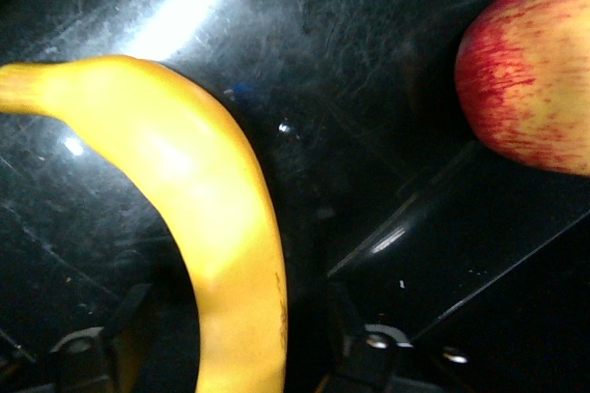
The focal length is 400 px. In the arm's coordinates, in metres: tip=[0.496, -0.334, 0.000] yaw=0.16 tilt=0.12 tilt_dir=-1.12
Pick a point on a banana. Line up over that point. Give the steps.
Banana: pixel (192, 165)
Spot straight below the gripper: (242, 300)
Gap right in the image ≈ -0.013 m
Gap up in the image ≈ 0.065 m
Image right, in the arm's axes = (cos(yaw), sin(yaw)) = (cos(0.16), sin(0.16)) = (0.987, 0.159)
Image up, in the arm's axes = (-sin(yaw), cos(yaw)) = (-0.159, 0.987)
Move = gap right × image right + gap up × image up = -0.013 × (0.987, 0.159) + 0.065 × (-0.159, 0.987) = (-0.023, 0.062) m
New position = tip + move = (0.496, -0.334) + (-0.023, 0.062) = (0.473, -0.272) m
Distance to move = √((-0.023)² + 0.062²) = 0.066 m
Lined up to begin with (within 0.02 m)? 0.066 ≥ 0.02, so no
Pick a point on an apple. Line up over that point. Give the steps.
Apple: pixel (539, 71)
Spot straight below the gripper: (242, 300)
Gap right in the image ≈ 0.083 m
Gap up in the image ≈ 0.092 m
Image right, in the arm's axes = (cos(yaw), sin(yaw)) = (cos(0.16), sin(0.16)) = (0.987, 0.159)
Image up, in the arm's axes = (-sin(yaw), cos(yaw)) = (-0.159, 0.987)
Move = gap right × image right + gap up × image up = 0.083 × (0.987, 0.159) + 0.092 × (-0.159, 0.987) = (0.067, 0.104) m
New position = tip + move = (0.496, -0.334) + (0.067, 0.104) = (0.563, -0.230) m
Distance to move = √(0.067² + 0.104²) = 0.124 m
Lined up to begin with (within 0.02 m)? 0.124 ≥ 0.02, so no
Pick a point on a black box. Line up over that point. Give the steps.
Black box: pixel (347, 20)
Spot straight below the gripper: (242, 300)
Gap right in the image ≈ 0.042 m
Gap up in the image ≈ 0.111 m
Image right, in the arm's axes = (cos(yaw), sin(yaw)) = (cos(0.16), sin(0.16)) = (0.987, 0.159)
Image up, in the arm's axes = (-sin(yaw), cos(yaw)) = (-0.159, 0.987)
Move = gap right × image right + gap up × image up = 0.042 × (0.987, 0.159) + 0.111 × (-0.159, 0.987) = (0.024, 0.116) m
New position = tip + move = (0.496, -0.334) + (0.024, 0.116) = (0.520, -0.218) m
Distance to move = √(0.024² + 0.116²) = 0.118 m
Lined up to begin with (within 0.02 m)? 0.118 ≥ 0.02, so no
